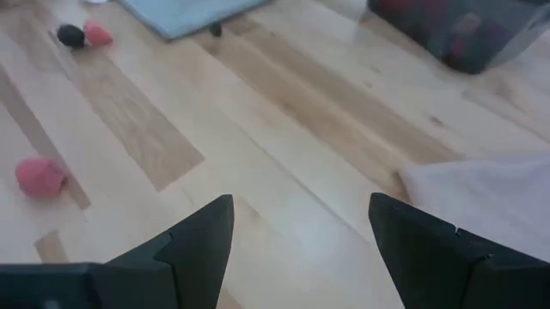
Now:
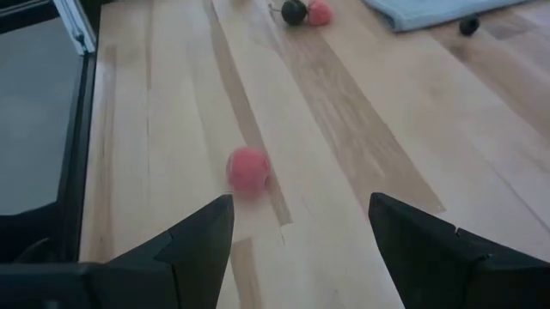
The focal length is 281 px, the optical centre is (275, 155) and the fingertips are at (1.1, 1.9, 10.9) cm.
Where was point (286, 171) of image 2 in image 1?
[82, 169]
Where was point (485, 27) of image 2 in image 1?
[228, 27]
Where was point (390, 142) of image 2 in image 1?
[166, 125]
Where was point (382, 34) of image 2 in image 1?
[156, 44]
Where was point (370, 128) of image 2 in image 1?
[150, 118]
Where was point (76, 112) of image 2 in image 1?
out of view
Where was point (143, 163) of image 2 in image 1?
out of view
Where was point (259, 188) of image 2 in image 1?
[54, 188]
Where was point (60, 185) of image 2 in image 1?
out of view
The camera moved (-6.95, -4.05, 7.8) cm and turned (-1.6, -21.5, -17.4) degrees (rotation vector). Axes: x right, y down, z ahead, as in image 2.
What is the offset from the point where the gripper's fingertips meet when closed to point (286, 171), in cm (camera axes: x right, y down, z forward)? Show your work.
Match in image 1: (82, 169)
Lens distortion: small
With the camera's turn undone = (82, 169) rotated by (1.6, 21.5, 17.4) degrees = (214, 125)
Disparity in x = 214 - 286 = -72 px
Pixels from centre = 214 - 275 = -61 px
Depth = (focal length × move right - pixels from centre × move ahead) / disparity = (281 × (-6.95) - (-61) × 7.8) / (-72) = (-1952.95 - (-475.8)) / (-72) = -1477.15 / (-72) = 20.5 cm
Right of the camera = (x - centre x) × depth / focal length = (286 - 275) × 20.5 / 281 = 0.8 cm
Down from the camera = (y - centre y) × depth / focal length = (171 - 155) × 20.5 / 281 = 1.2 cm
Offset = (right, down, depth) - fingertips = (0.8, 1.2, 20.5) - (1.1, 1.9, 10.9) = (-0.3, -0.7, 9.6) cm
Between the fingers? no
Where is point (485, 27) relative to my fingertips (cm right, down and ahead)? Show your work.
Match in image 1: (228, 27)
Lens distortion: small
With the camera's turn undone = (228, 27) rotated by (1.6, 21.5, 17.4) degrees = (378, 21)
Disparity in x = 378 - 485 = -107 px
Pixels from centre = 378 - 275 = 103 px
Depth = (focal length × move right - pixels from centre × move ahead) / disparity = (281 × (-6.95) - 103 × 7.8) / (-107) = (-1952.95 - 803.4) / (-107) = -2756.35 / (-107) = 25.8 cm
Right of the camera ≈ 19.6 cm
Down from the camera ≈ -11.9 cm
Offset = (right, down, depth) - fingertips = (19.6, -11.9, 25.8) - (1.1, 1.9, 10.9) = (18.5, -13.8, 14.9) cm
Between the fingers? no
